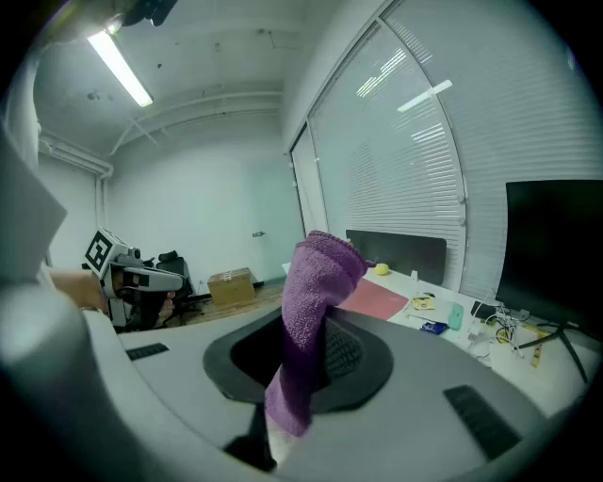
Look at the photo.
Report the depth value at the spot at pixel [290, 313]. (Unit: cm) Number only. 8.5
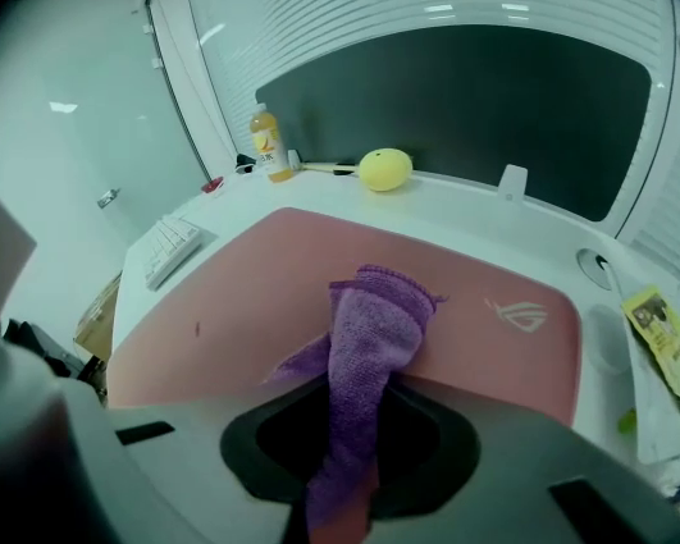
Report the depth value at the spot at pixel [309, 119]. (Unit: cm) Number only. 39.5
